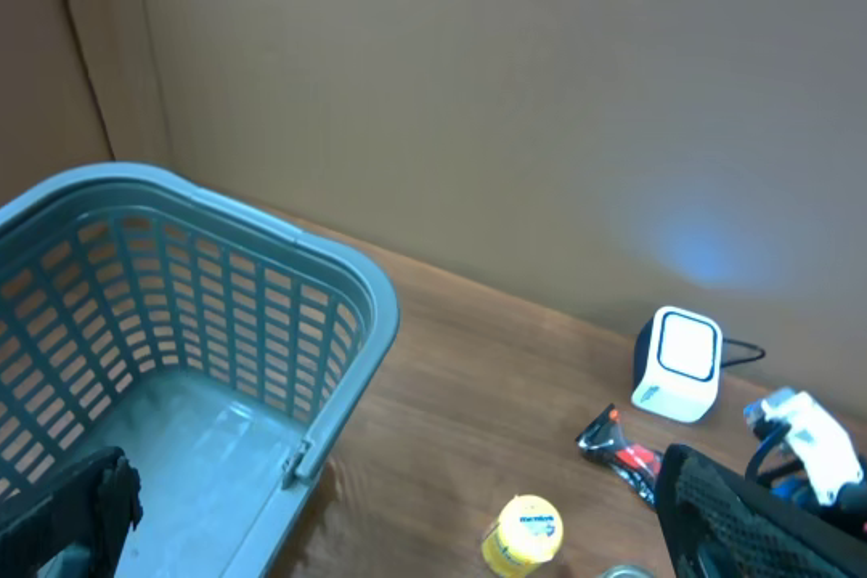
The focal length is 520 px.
### lateral/vertical alignment correction for the yellow can at (527, 530)
A rough figure will do.
right by 117 mm, then down by 327 mm

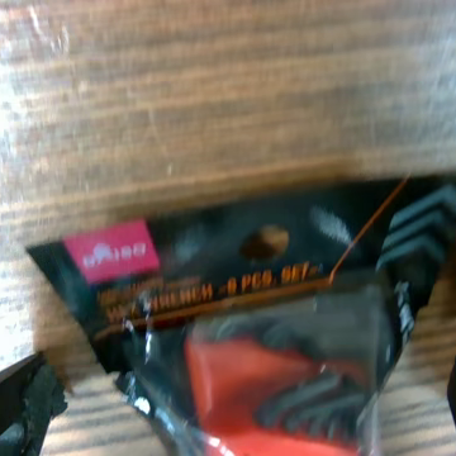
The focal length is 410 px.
### lateral/vertical alignment correction for the wrench packet at (245, 302)
A rough figure will do.
left by 1 mm, then up by 17 mm

